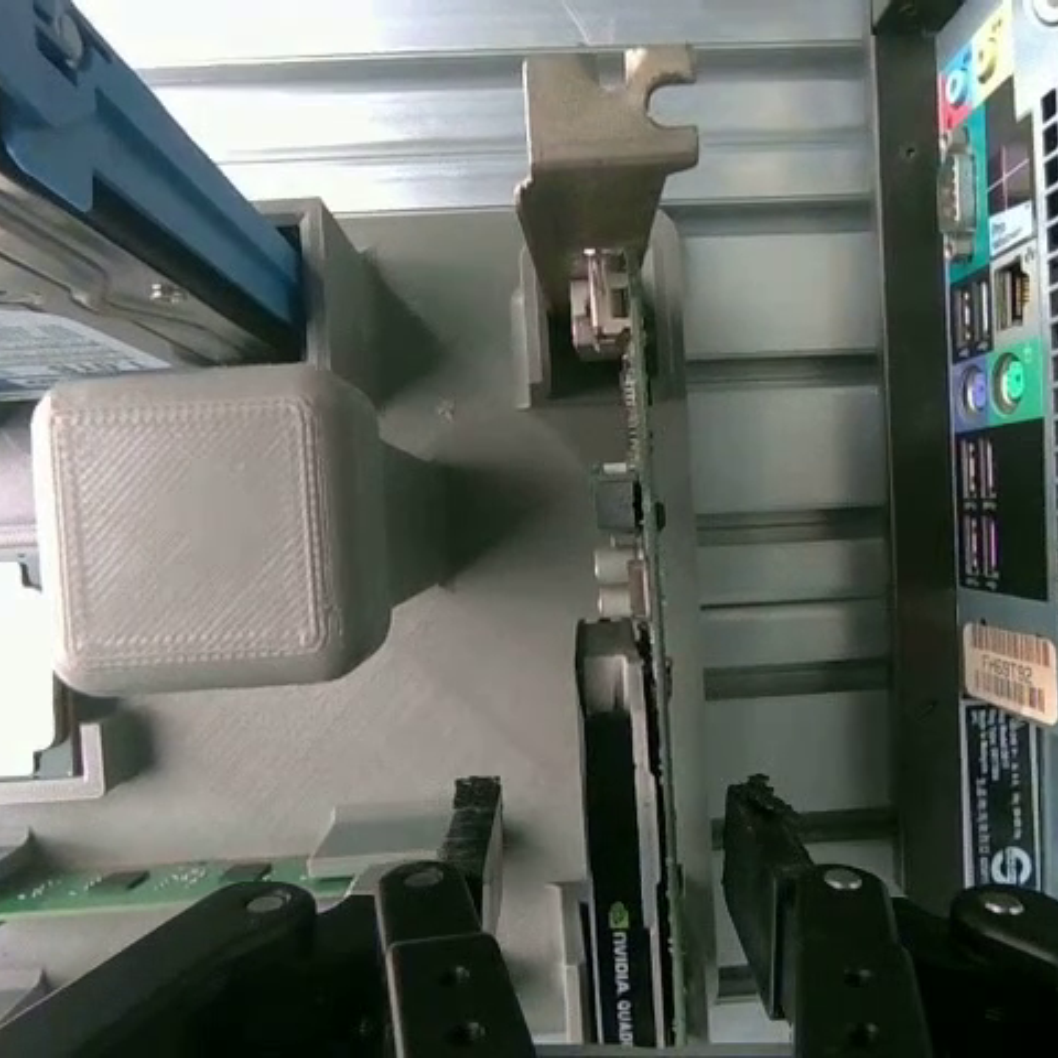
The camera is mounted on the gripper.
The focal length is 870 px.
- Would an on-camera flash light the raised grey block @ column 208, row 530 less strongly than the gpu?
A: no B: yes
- A
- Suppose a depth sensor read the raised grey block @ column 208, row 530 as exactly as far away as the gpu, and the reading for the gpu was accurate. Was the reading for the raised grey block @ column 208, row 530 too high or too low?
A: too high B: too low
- A
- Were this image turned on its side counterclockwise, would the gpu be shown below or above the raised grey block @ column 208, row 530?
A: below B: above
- B
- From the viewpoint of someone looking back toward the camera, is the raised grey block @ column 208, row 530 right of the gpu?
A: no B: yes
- B
